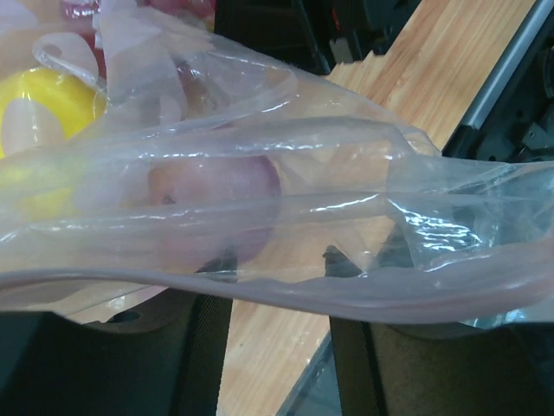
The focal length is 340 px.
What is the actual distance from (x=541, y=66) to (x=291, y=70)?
21.5 cm

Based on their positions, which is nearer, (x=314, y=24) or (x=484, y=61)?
(x=314, y=24)

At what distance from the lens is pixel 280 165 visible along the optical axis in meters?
0.147

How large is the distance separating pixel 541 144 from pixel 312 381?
251 mm

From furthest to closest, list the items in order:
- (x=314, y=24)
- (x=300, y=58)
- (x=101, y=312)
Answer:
(x=101, y=312) → (x=300, y=58) → (x=314, y=24)

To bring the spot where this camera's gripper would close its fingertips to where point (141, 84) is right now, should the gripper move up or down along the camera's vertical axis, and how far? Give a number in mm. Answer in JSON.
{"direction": "up", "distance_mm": 72}

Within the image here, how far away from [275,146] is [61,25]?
0.448 ft

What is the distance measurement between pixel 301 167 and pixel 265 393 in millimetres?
178

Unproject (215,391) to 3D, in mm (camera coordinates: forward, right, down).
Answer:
(108, -22, 58)

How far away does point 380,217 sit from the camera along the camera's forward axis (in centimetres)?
15.5

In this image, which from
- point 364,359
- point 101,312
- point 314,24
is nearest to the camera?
point 364,359

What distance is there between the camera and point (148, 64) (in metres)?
0.137

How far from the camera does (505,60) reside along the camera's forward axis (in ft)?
0.813

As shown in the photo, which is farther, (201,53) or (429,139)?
(429,139)

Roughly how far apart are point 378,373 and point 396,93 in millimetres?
213

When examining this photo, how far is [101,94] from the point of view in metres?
0.165

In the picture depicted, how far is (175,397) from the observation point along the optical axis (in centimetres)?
6.8

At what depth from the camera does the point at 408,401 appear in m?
0.060

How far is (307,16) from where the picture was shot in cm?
10.8

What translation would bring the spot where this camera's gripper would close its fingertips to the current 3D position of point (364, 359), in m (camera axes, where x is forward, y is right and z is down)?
(-0.068, 0.021, 0.015)

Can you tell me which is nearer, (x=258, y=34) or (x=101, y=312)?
(x=258, y=34)

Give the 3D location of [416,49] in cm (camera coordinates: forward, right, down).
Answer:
(23.6, 9.5, -11.3)

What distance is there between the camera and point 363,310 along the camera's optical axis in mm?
84

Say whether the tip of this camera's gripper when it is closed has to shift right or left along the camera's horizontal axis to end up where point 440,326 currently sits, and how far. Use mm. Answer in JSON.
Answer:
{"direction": "right", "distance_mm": 33}

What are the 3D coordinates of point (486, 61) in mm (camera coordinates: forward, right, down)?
(249, 152, -111)

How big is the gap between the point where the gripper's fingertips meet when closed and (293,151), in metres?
0.047

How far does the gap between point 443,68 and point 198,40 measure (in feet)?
0.607
